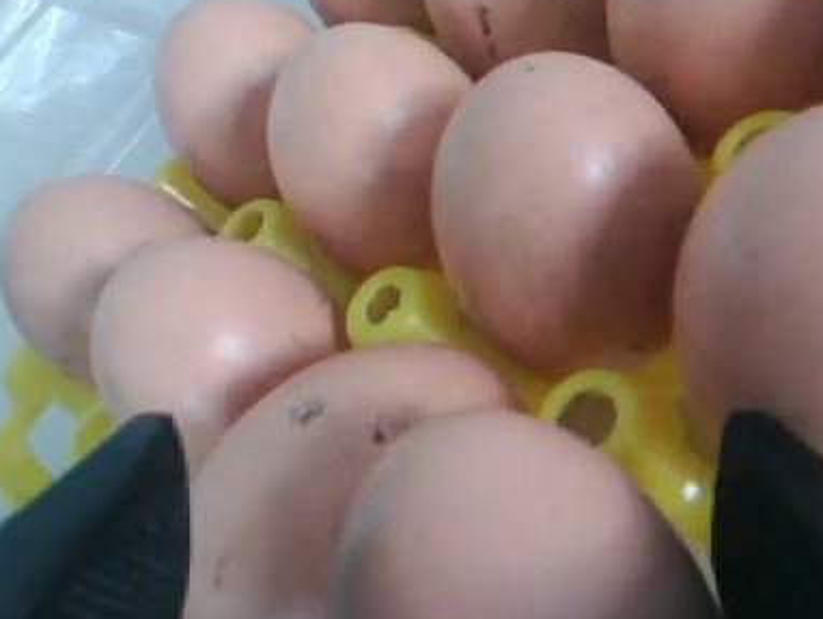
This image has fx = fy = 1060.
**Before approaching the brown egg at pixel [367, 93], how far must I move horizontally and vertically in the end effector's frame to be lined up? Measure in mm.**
15 millimeters left, 27 millimeters up.

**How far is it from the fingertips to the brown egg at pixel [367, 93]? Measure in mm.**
About 77 millimeters.

